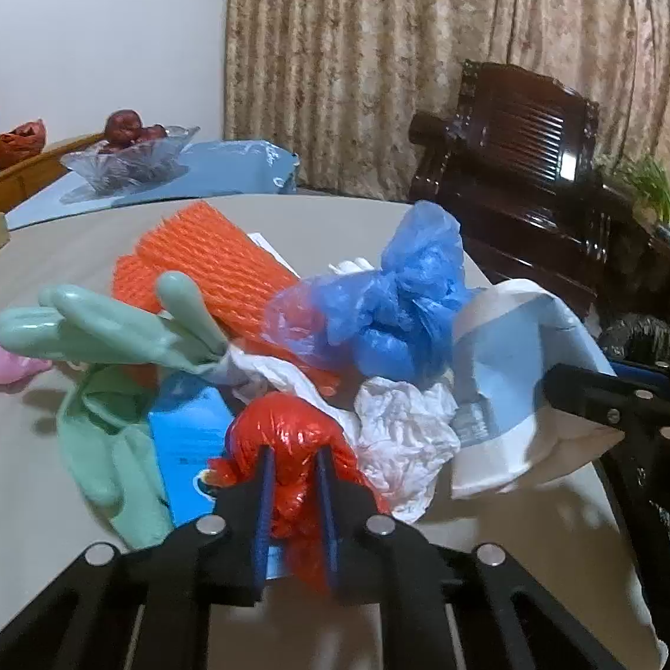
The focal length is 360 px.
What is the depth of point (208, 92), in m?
1.814
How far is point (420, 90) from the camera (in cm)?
144.6
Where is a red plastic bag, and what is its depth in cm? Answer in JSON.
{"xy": [284, 423], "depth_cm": 12.1}
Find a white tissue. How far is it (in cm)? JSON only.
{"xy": [405, 444], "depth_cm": 13.5}
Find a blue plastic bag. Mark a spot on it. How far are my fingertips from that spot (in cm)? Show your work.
Where the fingertips would meet: pixel (294, 464), depth ≈ 13.1 cm
Blue plastic bag: pixel (385, 322), depth ≈ 14.2 cm
Forward = object depth - fingertip depth = 14.2 - 13.1 = 1.1 cm
Right of the fingertips ≈ 3.7 cm
Down from the fingertips ≈ -5.4 cm
Distance = sqrt(forward^2 + right^2 + down^2) = sqrt(1.1^2 + 3.7^2 + (-5.4)^2) = 6.6 cm
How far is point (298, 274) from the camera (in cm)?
30.1
